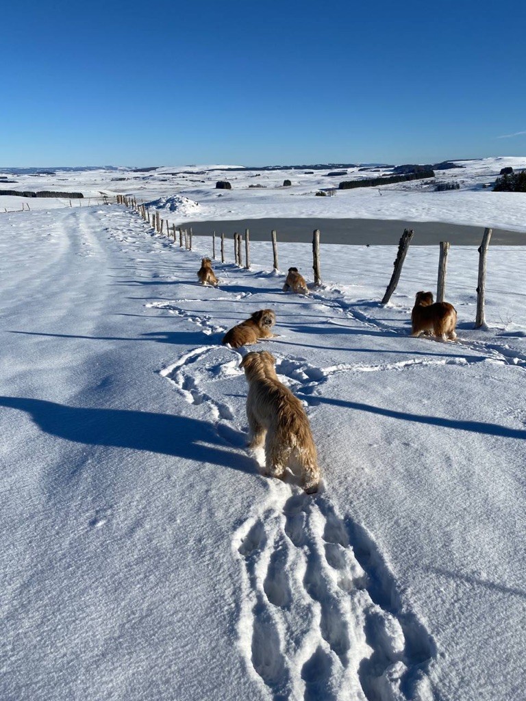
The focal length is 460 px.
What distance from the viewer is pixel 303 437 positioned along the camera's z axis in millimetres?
3592

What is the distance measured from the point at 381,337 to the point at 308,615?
6083 millimetres

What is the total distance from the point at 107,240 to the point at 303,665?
27968 millimetres

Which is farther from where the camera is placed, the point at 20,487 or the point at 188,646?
the point at 20,487

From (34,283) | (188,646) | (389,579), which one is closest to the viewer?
(188,646)

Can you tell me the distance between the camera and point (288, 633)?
8.30 ft

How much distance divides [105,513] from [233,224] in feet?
116

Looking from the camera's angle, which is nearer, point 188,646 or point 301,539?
point 188,646

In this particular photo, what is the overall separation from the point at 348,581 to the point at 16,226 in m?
40.1

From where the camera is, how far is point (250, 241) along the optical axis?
28.4 m

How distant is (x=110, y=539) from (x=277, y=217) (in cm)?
4024

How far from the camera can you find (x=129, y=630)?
8.21 feet

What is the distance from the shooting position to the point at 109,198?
235 feet

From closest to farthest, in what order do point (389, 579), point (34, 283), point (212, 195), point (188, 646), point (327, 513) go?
point (188, 646), point (389, 579), point (327, 513), point (34, 283), point (212, 195)

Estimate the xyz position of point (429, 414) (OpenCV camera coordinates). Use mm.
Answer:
(1785, 688, 4977)

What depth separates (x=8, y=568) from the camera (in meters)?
2.91

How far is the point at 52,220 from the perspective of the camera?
1580 inches

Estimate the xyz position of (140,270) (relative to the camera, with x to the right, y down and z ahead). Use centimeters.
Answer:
(-443, -287, 1667)

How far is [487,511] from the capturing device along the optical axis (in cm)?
344

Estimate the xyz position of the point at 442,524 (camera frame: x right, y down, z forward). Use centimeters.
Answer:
(128, 124, 331)

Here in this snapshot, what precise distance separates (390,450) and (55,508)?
2859mm

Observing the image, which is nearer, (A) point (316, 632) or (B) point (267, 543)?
(A) point (316, 632)

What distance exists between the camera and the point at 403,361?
22.2 feet
